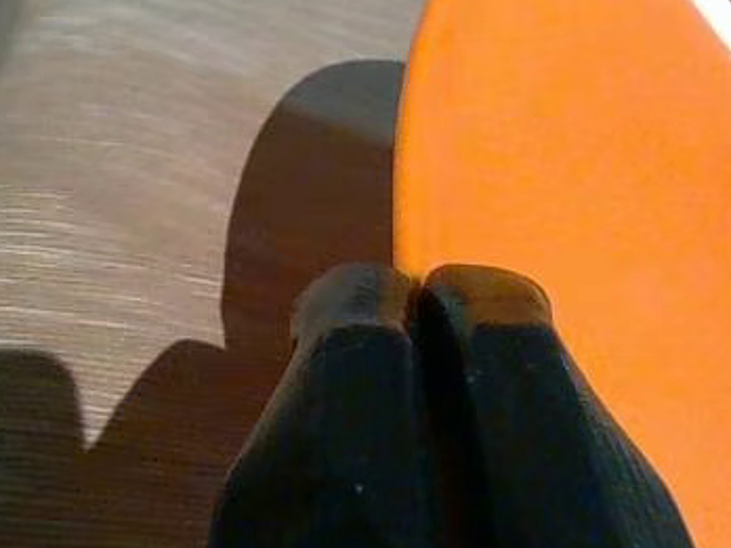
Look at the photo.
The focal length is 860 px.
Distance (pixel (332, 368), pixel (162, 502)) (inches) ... 3.1
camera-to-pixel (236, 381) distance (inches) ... 6.4
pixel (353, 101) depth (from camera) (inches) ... 9.7
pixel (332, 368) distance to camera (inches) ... 2.9
